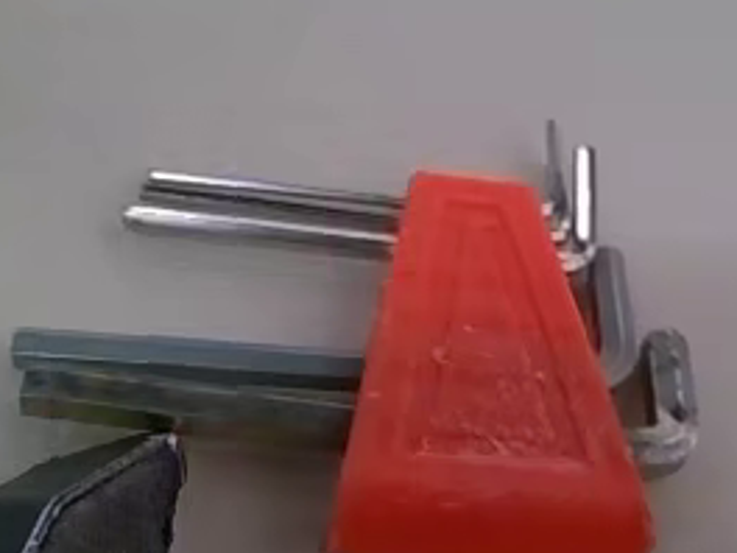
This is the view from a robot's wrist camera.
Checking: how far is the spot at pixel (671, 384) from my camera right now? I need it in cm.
11.9 cm
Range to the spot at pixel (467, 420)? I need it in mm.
100 mm
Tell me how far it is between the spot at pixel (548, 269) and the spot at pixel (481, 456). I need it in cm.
2.9 cm
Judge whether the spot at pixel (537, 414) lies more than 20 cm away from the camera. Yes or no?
no
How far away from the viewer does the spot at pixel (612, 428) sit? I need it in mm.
101 mm
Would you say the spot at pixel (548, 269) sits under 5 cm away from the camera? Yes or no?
no
